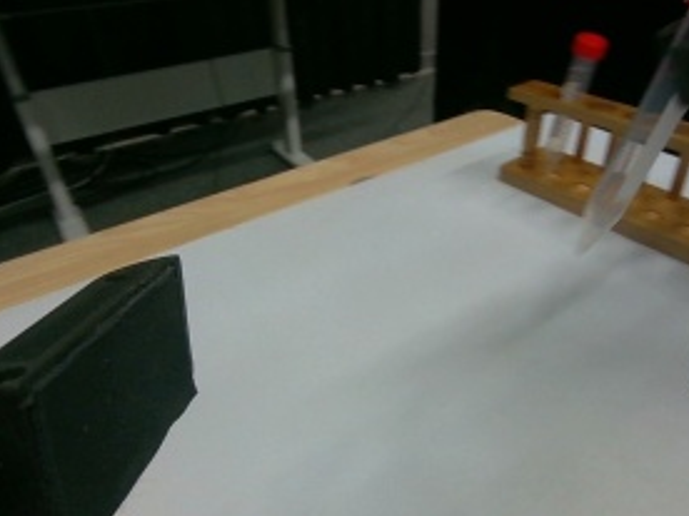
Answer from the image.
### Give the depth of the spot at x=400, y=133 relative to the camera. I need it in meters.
2.158 m, roughly.

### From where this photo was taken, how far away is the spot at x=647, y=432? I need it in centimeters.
Depth: 25.9 cm.

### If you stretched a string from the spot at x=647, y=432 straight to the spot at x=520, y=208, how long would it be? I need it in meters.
Around 0.226 m, point to point.

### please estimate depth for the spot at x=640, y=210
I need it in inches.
It's 15.9 in away.

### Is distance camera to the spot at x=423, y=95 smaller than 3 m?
yep

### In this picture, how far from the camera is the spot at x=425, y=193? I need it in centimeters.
The spot at x=425, y=193 sits about 47.4 cm away.

